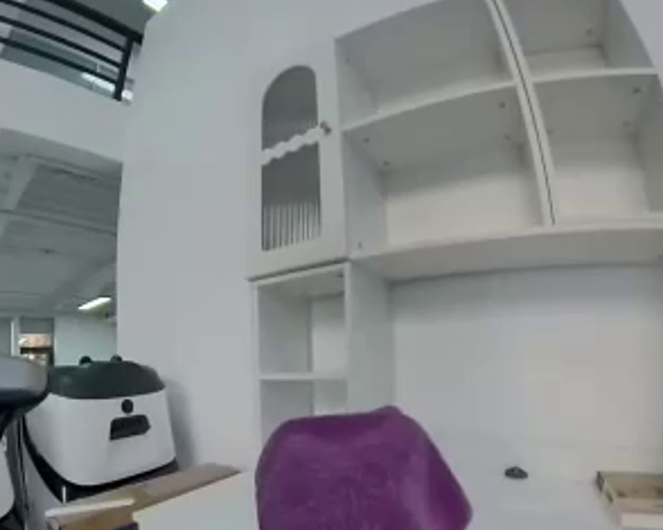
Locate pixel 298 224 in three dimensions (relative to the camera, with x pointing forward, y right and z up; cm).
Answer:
(82.4, -7.5, 9.6)

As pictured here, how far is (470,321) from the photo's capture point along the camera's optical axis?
826 mm

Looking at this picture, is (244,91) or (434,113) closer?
(434,113)

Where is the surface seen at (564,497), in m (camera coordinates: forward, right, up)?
(0.500, 0.488, -0.423)

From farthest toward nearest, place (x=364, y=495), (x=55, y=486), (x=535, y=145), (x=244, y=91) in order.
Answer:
(x=244, y=91) > (x=55, y=486) > (x=535, y=145) > (x=364, y=495)

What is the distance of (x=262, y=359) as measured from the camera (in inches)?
32.66

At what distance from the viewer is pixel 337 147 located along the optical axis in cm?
81.4

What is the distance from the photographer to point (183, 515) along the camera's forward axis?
0.464 meters

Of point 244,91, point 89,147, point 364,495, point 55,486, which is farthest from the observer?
point 89,147

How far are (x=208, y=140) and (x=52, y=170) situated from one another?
1.522 m

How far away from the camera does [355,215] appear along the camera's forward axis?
808 millimetres

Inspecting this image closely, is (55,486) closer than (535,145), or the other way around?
(535,145)

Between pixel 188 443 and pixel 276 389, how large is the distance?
0.749m

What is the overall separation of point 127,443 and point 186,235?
3.013 ft

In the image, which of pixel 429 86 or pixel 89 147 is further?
pixel 89 147

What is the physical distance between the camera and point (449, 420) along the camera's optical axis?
2.555ft

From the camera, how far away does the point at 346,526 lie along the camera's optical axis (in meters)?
0.076

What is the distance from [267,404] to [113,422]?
1.930ft

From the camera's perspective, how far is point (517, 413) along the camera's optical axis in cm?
70.6

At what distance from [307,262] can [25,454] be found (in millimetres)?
1145

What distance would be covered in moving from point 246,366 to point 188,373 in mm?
365

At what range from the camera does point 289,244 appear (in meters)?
0.824

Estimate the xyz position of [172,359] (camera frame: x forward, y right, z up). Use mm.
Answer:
(1402, -721, -394)
